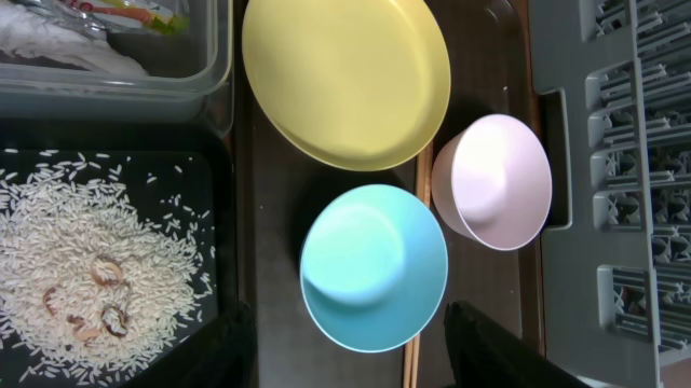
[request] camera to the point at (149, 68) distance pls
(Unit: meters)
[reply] Roughly 0.231 m from the viewpoint.
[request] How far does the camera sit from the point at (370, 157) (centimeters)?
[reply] Approximately 30.1 cm.
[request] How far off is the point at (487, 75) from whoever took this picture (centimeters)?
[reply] Looks like 37.0 cm.
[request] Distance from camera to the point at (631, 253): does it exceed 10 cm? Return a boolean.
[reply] true
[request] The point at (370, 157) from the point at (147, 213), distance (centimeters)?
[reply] I get 17.5 cm.
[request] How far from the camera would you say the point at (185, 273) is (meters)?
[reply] Maybe 0.244 m.
